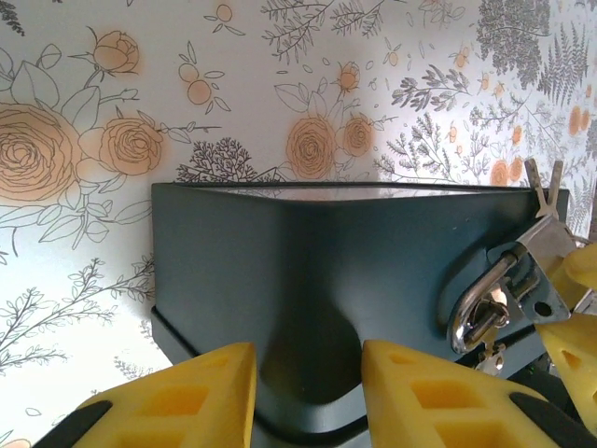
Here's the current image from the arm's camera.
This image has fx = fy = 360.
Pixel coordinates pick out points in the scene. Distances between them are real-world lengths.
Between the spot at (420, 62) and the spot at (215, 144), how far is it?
18.4 cm
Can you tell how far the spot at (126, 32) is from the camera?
15.8 cm
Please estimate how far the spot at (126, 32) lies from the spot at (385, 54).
17.2 cm
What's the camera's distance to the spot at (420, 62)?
28.0 cm
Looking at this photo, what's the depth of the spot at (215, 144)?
19.1 cm
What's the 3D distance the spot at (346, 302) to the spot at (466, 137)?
30.5 cm
